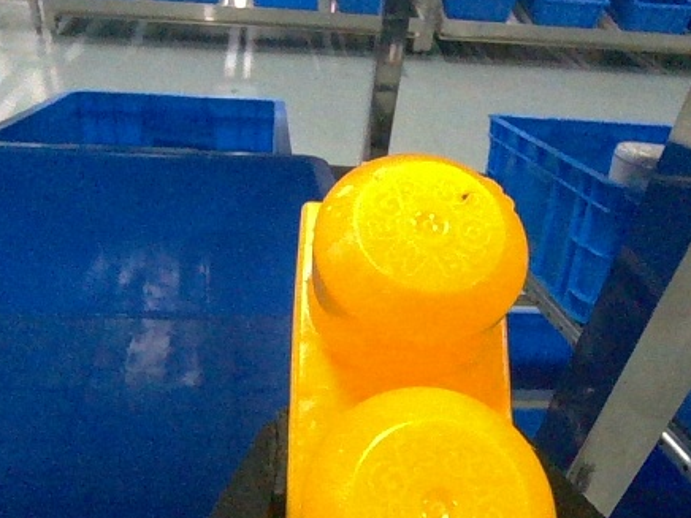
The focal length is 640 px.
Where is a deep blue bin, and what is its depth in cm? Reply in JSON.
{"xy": [84, 118], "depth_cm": 95.1}
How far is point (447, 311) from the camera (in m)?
0.07
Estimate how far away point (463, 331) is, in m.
0.07
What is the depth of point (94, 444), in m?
0.48
